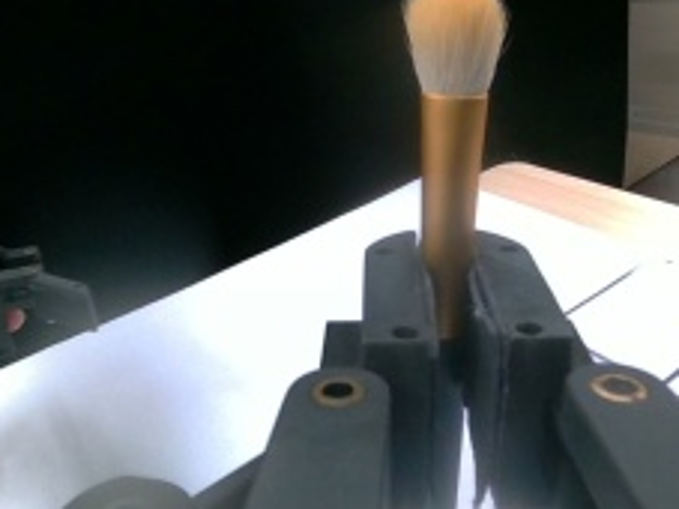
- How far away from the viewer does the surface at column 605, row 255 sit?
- 42.9 cm.
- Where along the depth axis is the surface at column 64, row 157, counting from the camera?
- 115.6 cm.
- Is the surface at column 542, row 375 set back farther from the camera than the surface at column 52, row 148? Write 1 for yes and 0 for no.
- 0
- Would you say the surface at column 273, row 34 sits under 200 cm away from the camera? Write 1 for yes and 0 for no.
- 1
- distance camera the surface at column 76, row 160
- 116.6 cm.
